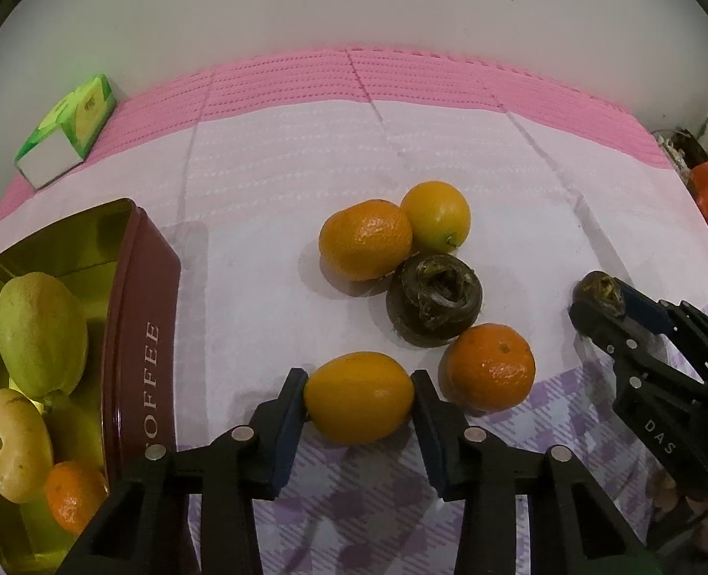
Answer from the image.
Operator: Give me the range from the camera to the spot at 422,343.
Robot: Its depth is about 13.5 cm.
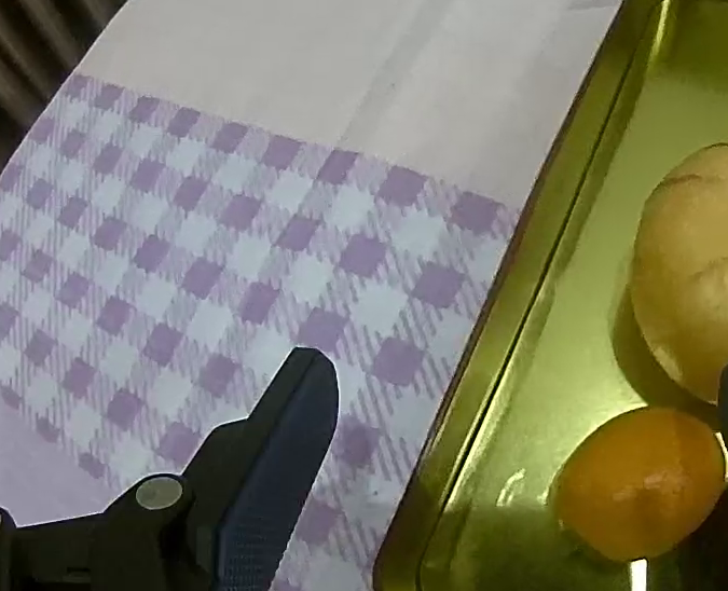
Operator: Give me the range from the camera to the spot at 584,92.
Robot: Its depth is about 15.1 cm.
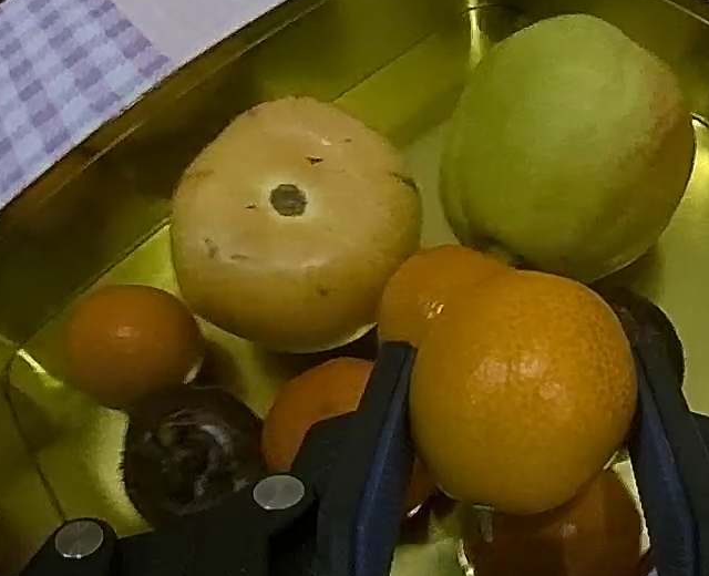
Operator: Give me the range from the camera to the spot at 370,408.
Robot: Its depth is about 10.1 cm.
